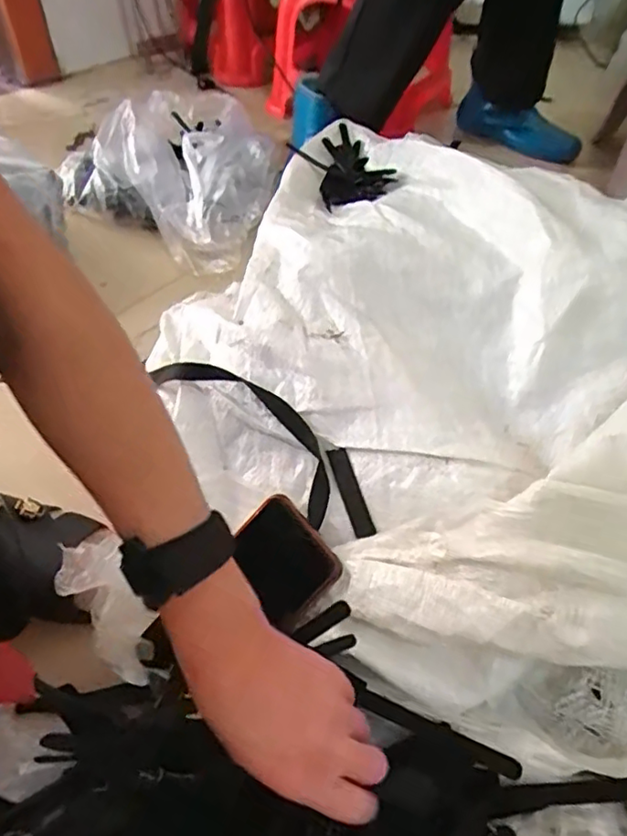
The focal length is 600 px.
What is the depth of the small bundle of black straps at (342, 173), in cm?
70.5
